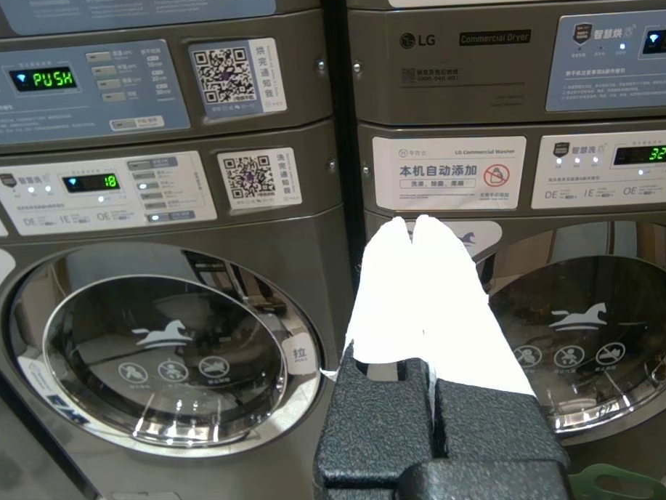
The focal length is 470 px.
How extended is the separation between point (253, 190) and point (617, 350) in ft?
2.210

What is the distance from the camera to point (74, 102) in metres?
0.585

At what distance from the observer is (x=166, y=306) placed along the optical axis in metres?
0.805

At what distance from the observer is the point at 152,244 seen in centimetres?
71.4

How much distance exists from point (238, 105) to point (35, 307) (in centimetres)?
49.8

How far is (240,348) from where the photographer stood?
0.858m

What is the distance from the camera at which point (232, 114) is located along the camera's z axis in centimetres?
59.9

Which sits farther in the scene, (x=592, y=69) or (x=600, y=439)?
(x=600, y=439)

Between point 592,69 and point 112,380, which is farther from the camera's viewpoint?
point 112,380

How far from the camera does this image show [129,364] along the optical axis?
2.904 ft

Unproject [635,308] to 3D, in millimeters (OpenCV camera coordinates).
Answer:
(496, 96, 735)

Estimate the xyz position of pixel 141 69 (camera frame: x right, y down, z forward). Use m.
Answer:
(-0.219, -0.208, 0.562)

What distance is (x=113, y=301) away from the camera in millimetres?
799

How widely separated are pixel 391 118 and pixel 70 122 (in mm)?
390

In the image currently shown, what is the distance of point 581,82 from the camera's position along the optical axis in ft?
1.694

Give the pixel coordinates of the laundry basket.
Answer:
(614, 488)

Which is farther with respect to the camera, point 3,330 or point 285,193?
point 3,330

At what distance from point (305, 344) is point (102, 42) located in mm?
537
